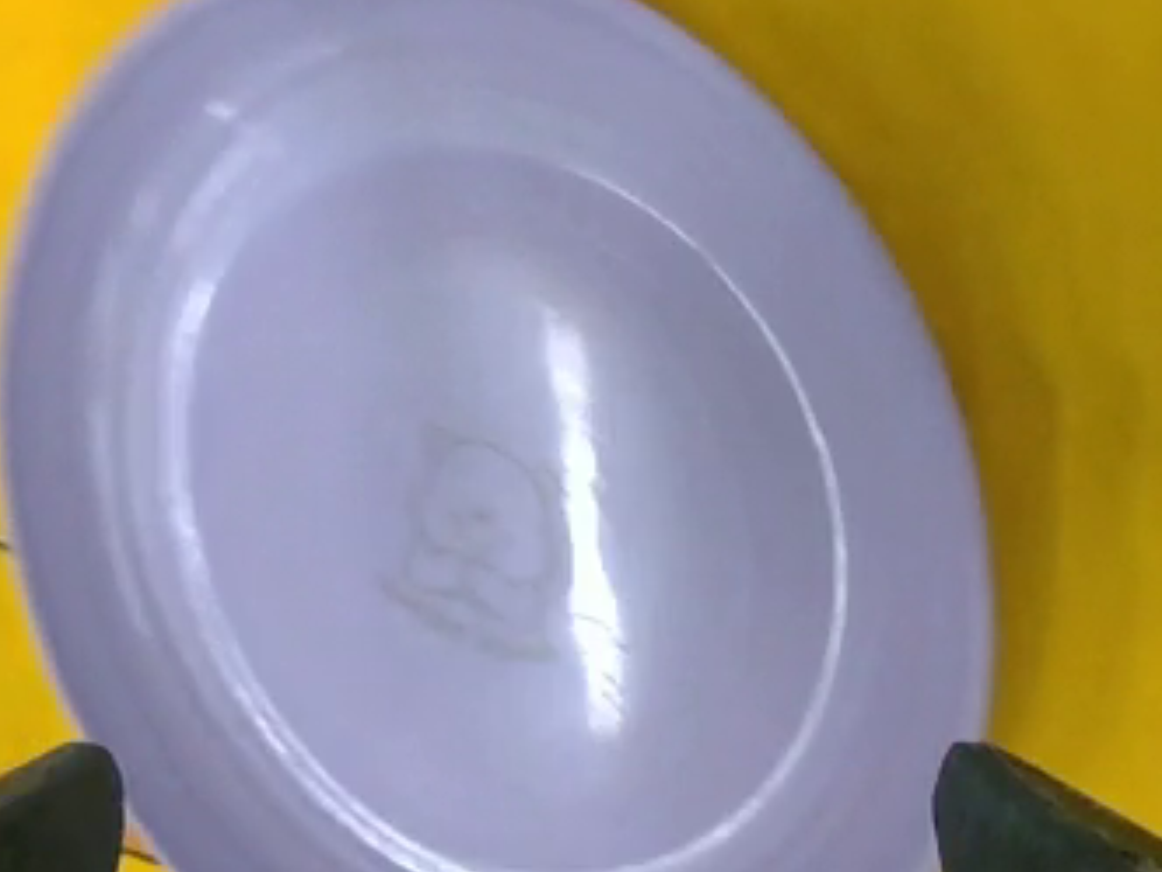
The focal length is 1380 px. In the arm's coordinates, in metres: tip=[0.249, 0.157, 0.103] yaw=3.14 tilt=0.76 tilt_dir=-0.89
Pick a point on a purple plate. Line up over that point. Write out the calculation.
Purple plate: pixel (495, 502)
Going straight down, the gripper lands at: (810, 569)
Offset right in the image ≈ -0.061 m
Offset up in the image ≈ 0.002 m
Image right, in the arm's axes = (cos(yaw), sin(yaw)) = (cos(3.14), sin(3.14)) = (-1.000, 0.002)
Image up, in the arm's axes = (-sin(yaw), cos(yaw)) = (-0.002, -1.000)
Move = offset right * image right + offset up * image up = -0.061 * (-1.000, 0.002) + 0.002 * (-0.002, -1.000) = (0.061, -0.002) m
New position = tip + move = (0.249, 0.157) + (0.061, -0.002) = (0.310, 0.155) m
Distance to move = sqrt(0.061^2 + (-0.002)^2) = 0.061 m
Lined up already (within 0.02 m)? 0.061 >= 0.02, so no
